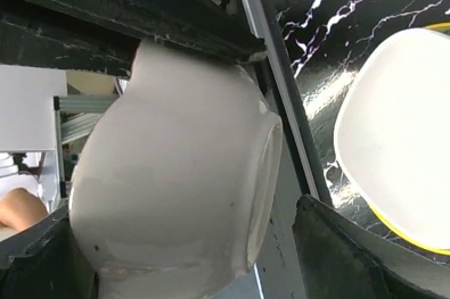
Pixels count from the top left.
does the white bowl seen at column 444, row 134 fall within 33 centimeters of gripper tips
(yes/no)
yes
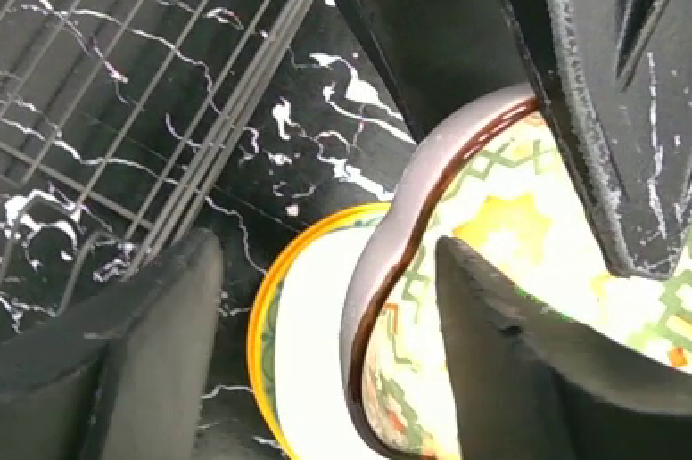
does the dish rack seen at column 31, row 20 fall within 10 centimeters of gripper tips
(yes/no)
no
